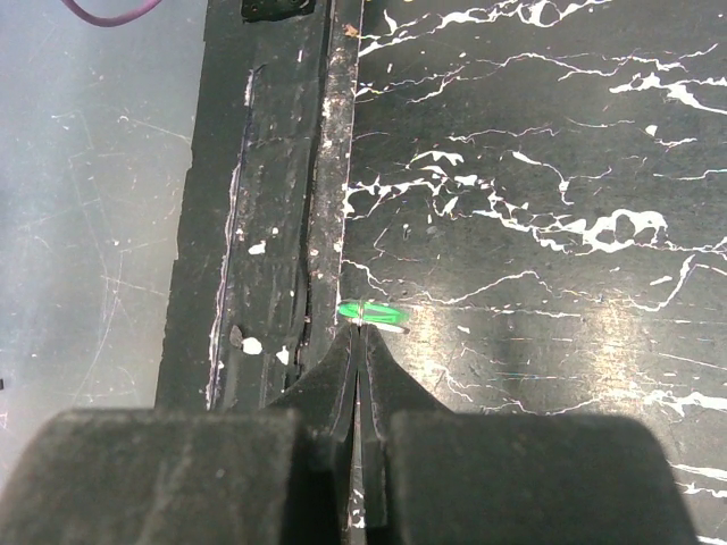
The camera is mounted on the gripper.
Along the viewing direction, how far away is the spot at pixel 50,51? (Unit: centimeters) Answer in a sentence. The spot at pixel 50,51 sits 49.2 cm from the camera.
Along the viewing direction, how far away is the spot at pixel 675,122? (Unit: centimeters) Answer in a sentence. The spot at pixel 675,122 sits 25.9 cm from the camera.
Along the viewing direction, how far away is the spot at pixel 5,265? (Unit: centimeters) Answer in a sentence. The spot at pixel 5,265 sits 46.3 cm from the camera.
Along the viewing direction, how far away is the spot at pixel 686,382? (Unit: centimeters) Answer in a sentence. The spot at pixel 686,382 sits 23.8 cm from the camera.
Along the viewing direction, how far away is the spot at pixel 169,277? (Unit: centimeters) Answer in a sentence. The spot at pixel 169,277 sits 37.8 cm from the camera.
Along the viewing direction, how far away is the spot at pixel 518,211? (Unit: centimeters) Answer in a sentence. The spot at pixel 518,211 sits 28.4 cm from the camera.
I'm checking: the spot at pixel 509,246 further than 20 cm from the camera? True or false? True
